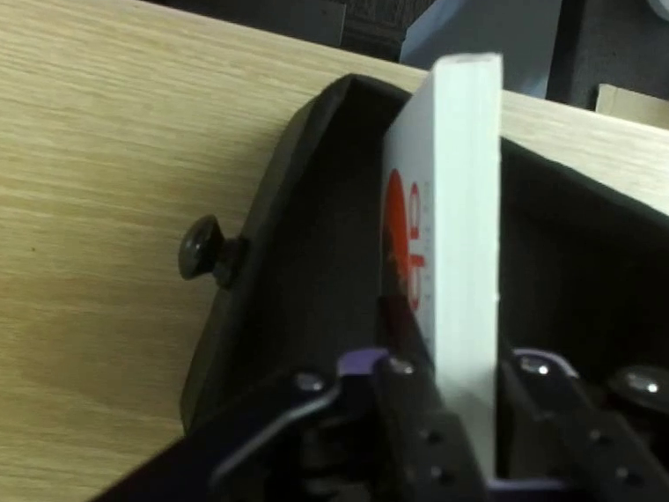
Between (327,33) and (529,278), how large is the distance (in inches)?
33.71

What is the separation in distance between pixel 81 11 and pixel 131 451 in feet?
0.570

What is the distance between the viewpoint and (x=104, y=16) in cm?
25.2

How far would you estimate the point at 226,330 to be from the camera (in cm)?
20.3

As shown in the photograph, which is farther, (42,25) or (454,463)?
(42,25)

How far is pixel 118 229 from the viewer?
9.98 inches

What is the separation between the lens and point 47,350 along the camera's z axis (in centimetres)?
24.8

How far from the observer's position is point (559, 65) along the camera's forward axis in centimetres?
58.5

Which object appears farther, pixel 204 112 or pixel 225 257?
pixel 204 112

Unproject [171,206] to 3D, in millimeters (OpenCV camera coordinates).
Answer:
(-66, -18, 258)

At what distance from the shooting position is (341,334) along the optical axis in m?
0.273

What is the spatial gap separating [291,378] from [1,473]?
7.25 inches

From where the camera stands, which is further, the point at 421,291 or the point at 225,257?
the point at 225,257

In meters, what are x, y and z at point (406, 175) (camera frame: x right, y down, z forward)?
(0.019, -0.020, 0.169)

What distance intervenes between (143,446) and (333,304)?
3.79 inches

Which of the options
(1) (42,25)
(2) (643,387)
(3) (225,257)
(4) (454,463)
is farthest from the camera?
(1) (42,25)

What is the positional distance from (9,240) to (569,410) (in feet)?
0.707

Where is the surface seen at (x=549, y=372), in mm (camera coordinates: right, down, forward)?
(42, 24, 127)

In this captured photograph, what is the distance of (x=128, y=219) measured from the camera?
25.4cm

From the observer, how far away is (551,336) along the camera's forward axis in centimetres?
29.6

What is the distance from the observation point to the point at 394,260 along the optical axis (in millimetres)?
193

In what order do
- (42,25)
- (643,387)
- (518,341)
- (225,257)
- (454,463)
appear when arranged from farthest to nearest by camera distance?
(518,341) > (42,25) > (225,257) > (643,387) > (454,463)

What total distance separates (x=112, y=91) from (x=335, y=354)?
5.49 inches
